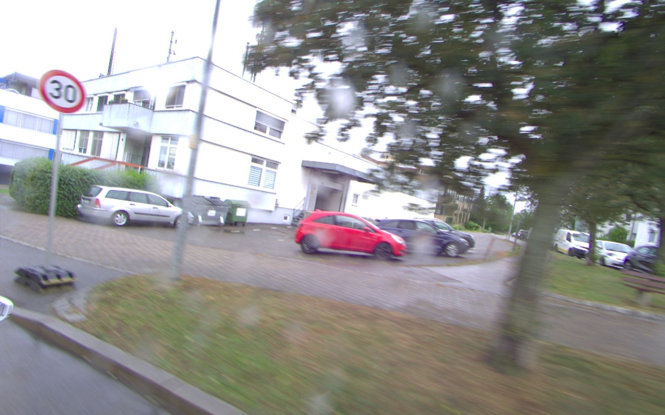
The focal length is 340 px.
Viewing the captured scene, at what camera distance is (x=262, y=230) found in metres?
19.8

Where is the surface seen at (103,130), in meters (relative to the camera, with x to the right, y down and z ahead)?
(-16.96, -6.09, 25.15)

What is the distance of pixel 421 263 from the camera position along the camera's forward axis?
37.7 feet

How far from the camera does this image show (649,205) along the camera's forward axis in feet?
32.0

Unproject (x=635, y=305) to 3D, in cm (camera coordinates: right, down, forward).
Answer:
(679, 193, 770)

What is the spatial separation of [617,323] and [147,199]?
50.8 feet

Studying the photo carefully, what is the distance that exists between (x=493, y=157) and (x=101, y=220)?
15.2m

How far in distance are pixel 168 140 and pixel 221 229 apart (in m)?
7.71

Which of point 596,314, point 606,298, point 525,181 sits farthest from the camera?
point 606,298

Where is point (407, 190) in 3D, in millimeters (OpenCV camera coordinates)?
(1065, -368, 4928)

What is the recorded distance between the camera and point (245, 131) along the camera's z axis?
2057 centimetres

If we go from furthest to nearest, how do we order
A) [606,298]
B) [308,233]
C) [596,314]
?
[308,233] > [606,298] > [596,314]

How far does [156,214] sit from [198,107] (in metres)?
11.0

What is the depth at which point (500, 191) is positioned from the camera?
175 inches

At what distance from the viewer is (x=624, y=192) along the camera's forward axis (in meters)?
10.2

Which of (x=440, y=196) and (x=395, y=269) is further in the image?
(x=395, y=269)

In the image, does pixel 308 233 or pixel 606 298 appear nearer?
pixel 606 298

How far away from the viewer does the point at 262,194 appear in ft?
73.4

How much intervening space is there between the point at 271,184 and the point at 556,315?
2364 cm

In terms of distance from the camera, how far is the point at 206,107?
5.17 metres

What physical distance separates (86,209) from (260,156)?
10476 mm

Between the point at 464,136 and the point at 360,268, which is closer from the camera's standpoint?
the point at 464,136

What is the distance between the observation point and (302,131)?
4673 millimetres
